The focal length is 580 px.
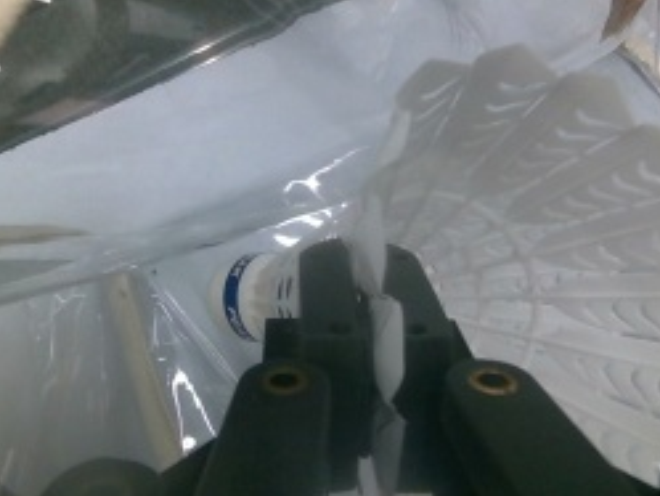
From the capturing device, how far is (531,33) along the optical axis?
0.259 metres

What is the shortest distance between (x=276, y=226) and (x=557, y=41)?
0.147 m

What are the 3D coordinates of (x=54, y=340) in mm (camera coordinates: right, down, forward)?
(-107, 36, 218)

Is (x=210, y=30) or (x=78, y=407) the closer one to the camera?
(x=78, y=407)

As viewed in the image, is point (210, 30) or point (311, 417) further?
point (210, 30)

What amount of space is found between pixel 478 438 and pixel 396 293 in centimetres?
3.3

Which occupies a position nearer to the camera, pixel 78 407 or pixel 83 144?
pixel 78 407

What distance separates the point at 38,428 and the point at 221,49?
7.29 inches

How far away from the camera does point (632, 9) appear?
0.712ft

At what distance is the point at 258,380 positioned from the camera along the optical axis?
71 millimetres

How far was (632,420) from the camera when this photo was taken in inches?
6.29

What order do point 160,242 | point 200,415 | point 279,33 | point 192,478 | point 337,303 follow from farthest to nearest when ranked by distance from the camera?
1. point 279,33
2. point 160,242
3. point 200,415
4. point 337,303
5. point 192,478

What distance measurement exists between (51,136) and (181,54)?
0.240 feet

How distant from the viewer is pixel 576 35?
25.6 cm

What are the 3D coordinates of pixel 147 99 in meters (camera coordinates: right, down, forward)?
(-0.087, -0.070, 0.268)

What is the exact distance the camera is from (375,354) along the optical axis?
8.4cm

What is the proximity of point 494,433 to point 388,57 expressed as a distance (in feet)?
0.744

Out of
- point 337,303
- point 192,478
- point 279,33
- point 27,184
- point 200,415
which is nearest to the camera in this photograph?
point 192,478

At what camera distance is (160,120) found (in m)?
0.262

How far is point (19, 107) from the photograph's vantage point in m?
0.273

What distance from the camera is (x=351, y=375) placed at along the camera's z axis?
80 millimetres

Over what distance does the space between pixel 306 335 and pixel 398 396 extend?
1.5 centimetres

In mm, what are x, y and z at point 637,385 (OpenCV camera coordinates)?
(85, 38, 163)
